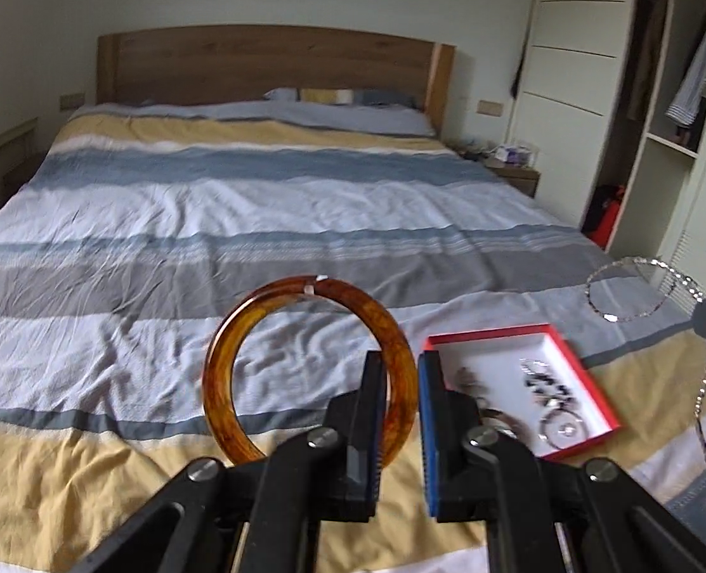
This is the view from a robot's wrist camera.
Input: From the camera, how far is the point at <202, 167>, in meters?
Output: 1.092 m.
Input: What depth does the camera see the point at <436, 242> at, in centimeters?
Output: 79.8 cm.
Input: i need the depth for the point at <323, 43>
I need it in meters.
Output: 1.620 m.
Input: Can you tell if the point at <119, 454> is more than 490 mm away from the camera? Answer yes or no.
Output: No.
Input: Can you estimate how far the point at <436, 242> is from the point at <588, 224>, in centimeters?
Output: 133.4 cm.
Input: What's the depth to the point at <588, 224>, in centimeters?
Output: 166.7 cm.
